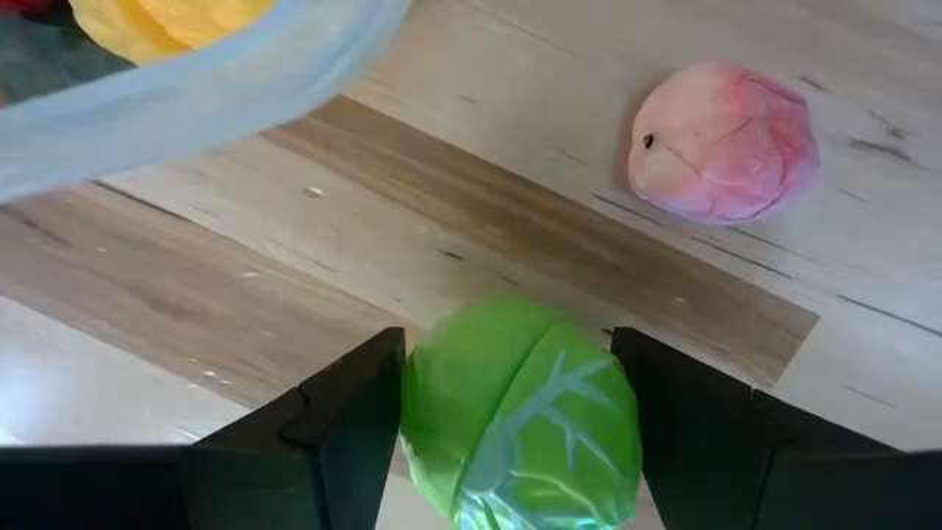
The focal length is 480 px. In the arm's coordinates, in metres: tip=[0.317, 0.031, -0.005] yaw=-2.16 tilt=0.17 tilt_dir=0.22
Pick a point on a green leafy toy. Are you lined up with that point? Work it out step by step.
Green leafy toy: at (521, 440)
Going straight down, the gripper lands at: (519, 352)
Error right in the image ≈ 0.002 m
Error up in the image ≈ -0.002 m
Image right, in the arm's axes = (cos(yaw), sin(yaw)) = (cos(-2.16), sin(-2.16)) = (-0.556, -0.831)
Image up, in the arm's axes = (-sin(yaw), cos(yaw)) = (0.831, -0.556)
Move = error right × image right + error up × image up = 0.002 × (-0.556, -0.831) + (-0.002) × (0.831, -0.556) = (-0.003, -0.001) m
New position = tip + move = (0.317, 0.031) + (-0.003, -0.001) = (0.314, 0.030) m
Distance to move = √((-0.003)² + (-0.001)²) = 0.003 m
Lined up (within 0.02 m)? 0.003 < 0.02, so yes
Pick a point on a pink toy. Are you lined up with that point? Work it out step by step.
Pink toy: at (724, 161)
Going straight down, the gripper lands at: (519, 352)
Error right in the image ≈ 0.035 m
Error up in the image ≈ 0.044 m
Image right, in the arm's axes = (cos(yaw), sin(yaw)) = (cos(-2.16), sin(-2.16)) = (-0.556, -0.831)
Image up, in the arm's axes = (-sin(yaw), cos(yaw)) = (0.831, -0.556)
Move = error right × image right + error up × image up = 0.035 × (-0.556, -0.831) + 0.044 × (0.831, -0.556) = (0.017, -0.054) m
New position = tip + move = (0.317, 0.031) + (0.017, -0.054) = (0.334, -0.023) m
Distance to move = √(0.017² + (-0.054)²) = 0.057 m
Lined up (within 0.02 m)? 0.057 ≥ 0.02, so no
